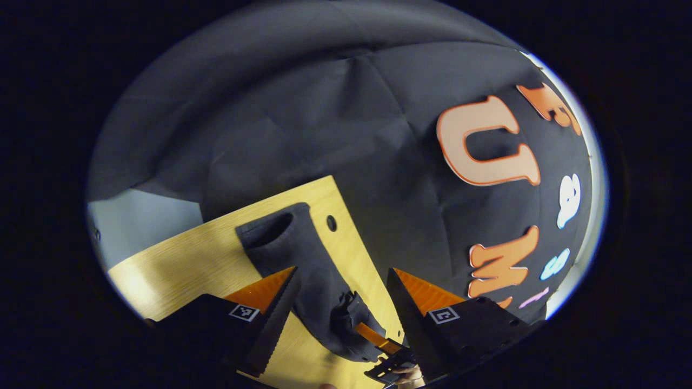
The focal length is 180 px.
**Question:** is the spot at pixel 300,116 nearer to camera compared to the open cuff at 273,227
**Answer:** no

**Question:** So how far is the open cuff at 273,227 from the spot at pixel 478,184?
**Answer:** 52cm

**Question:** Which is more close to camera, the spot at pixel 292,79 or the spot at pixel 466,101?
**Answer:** the spot at pixel 466,101

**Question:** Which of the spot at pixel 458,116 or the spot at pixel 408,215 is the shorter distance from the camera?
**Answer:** the spot at pixel 458,116

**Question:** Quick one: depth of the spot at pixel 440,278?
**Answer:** 54cm

